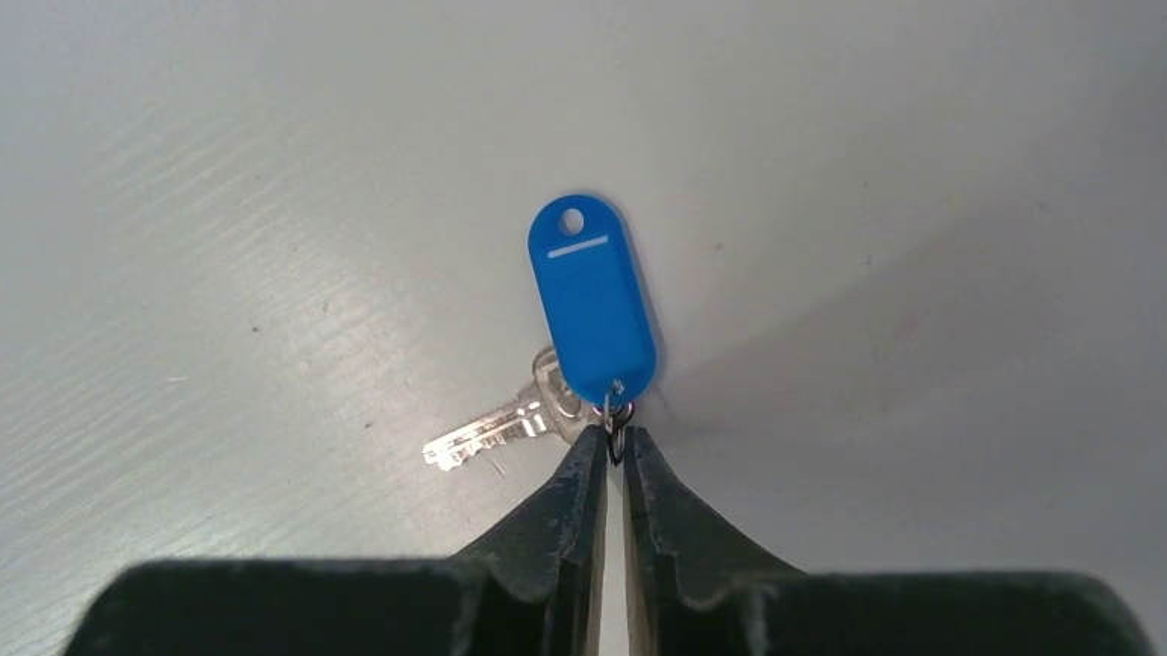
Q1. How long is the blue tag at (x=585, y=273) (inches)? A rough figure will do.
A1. 2 in end to end.

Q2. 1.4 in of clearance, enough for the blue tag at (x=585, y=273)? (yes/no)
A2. yes

